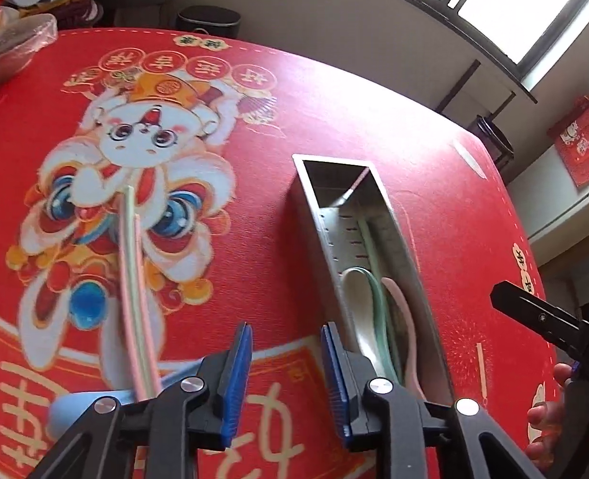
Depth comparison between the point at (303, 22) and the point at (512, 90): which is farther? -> point at (512, 90)
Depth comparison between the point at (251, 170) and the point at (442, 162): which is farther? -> point at (442, 162)
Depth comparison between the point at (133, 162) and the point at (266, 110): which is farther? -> point at (266, 110)
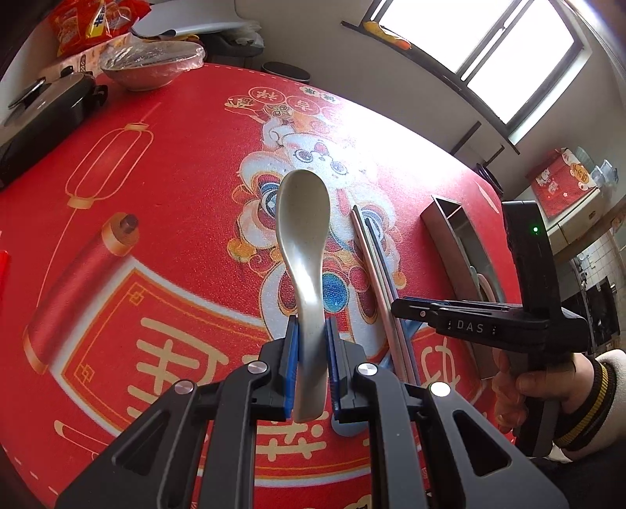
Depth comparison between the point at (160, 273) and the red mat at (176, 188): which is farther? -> red mat at (176, 188)
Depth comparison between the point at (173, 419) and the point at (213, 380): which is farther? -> point at (213, 380)
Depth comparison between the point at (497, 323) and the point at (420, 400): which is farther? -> point at (497, 323)
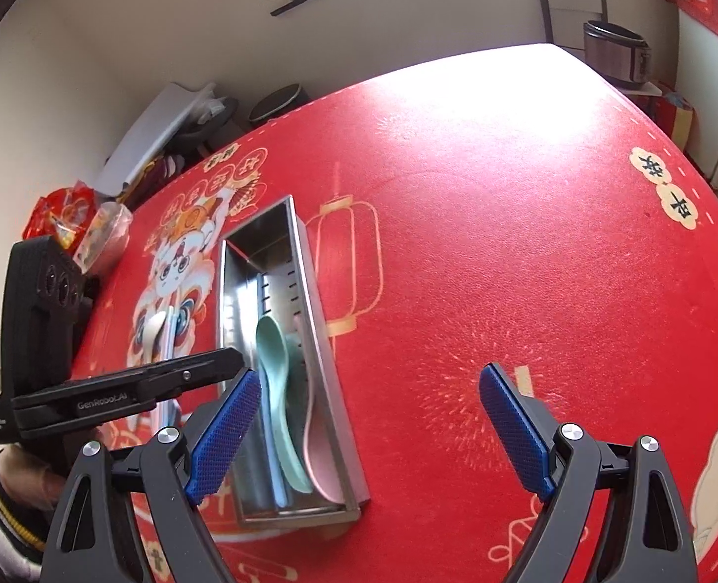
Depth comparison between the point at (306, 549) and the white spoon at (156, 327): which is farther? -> white spoon at (156, 327)
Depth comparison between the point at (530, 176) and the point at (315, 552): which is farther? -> point at (530, 176)
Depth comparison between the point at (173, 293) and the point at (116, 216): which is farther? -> point at (116, 216)
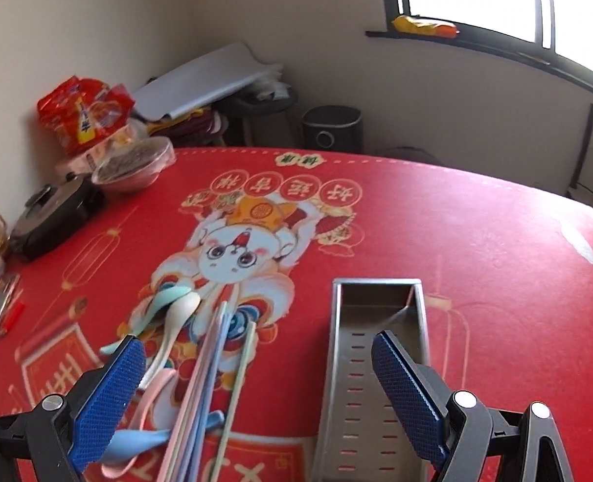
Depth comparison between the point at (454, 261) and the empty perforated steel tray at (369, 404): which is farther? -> point at (454, 261)
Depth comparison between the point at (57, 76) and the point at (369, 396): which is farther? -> point at (57, 76)
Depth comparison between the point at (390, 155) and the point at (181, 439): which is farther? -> point at (390, 155)
